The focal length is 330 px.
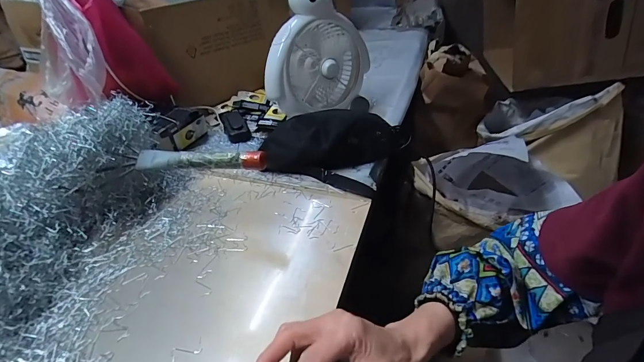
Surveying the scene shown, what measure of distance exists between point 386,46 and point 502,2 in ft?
1.697

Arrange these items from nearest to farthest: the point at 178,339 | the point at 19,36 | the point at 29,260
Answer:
the point at 178,339
the point at 29,260
the point at 19,36

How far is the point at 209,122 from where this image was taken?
805 mm

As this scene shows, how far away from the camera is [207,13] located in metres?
0.715

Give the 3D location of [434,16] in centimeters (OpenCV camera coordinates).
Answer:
(42.4, -61.9, 125.1)

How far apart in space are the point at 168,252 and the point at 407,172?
0.503 m

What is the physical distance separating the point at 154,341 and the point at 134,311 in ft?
0.188

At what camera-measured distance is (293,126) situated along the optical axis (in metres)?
0.632

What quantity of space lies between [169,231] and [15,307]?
0.197m

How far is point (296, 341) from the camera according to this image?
27.1 centimetres

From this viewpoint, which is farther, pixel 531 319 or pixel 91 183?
pixel 91 183

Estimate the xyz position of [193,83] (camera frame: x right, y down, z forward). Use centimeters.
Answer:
(-31.5, -23.9, 81.3)

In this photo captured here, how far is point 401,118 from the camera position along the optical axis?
771 mm

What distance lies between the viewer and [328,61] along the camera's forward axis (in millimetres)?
679

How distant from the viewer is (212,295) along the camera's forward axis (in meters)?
0.439

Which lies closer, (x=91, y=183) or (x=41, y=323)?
(x=41, y=323)

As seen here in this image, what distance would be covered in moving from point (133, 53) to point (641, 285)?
2.641 feet

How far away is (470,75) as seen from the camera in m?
0.958

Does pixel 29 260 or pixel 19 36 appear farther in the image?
pixel 19 36

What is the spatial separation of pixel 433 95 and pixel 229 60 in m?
0.570

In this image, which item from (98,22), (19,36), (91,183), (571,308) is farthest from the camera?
(19,36)

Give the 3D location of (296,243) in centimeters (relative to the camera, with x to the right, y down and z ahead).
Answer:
(-3.8, 9.5, 50.3)

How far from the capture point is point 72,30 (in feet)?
1.781
